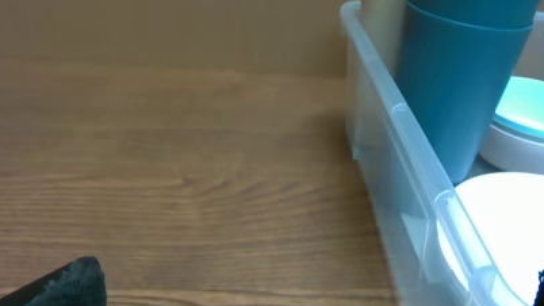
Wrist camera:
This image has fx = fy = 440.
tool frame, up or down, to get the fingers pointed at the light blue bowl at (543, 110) Down.
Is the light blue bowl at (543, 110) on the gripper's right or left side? Right.
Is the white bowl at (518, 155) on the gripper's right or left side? Right.
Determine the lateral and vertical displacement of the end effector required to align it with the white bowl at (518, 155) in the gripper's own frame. 180 mm to the right, 130 mm down.
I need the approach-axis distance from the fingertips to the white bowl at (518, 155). Approx. 280 mm.
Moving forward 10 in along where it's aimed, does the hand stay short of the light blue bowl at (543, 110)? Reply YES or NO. YES.
